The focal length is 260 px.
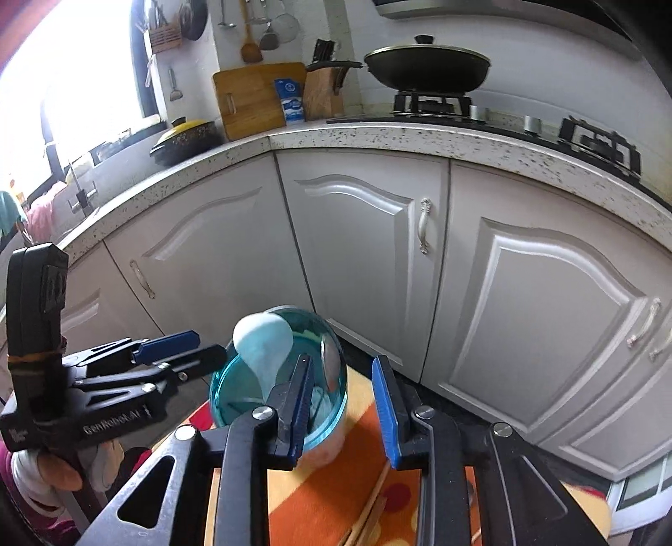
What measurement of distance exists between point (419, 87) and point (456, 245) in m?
0.398

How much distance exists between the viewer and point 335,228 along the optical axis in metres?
0.612

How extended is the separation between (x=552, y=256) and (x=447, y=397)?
21.35 inches

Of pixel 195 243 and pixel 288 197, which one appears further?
pixel 288 197

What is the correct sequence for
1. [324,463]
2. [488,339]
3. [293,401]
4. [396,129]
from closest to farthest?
[293,401]
[324,463]
[396,129]
[488,339]

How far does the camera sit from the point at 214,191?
0.514 m

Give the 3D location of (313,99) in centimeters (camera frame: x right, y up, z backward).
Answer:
(-9.0, 72.1, -73.3)

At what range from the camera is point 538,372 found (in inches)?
15.96

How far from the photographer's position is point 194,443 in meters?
0.061

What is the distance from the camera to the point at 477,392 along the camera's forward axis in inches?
23.17

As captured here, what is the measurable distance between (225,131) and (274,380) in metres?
0.835

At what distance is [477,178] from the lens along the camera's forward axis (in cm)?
31.1

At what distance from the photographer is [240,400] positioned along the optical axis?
213 millimetres

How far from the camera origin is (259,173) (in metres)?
0.580

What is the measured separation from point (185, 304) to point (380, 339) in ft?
1.849

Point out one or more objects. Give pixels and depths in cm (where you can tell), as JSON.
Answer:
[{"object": "knife block", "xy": [321, 92], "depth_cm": 70.2}, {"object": "cutting board", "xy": [251, 98], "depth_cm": 66.4}, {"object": "lidded pot", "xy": [187, 139], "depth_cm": 61.1}, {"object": "white spoon", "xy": [264, 340], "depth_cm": 22.8}, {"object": "holder", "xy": [331, 437]}]

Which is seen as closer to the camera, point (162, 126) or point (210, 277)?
point (210, 277)

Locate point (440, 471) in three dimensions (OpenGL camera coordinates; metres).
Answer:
(0.027, -0.045, -0.053)
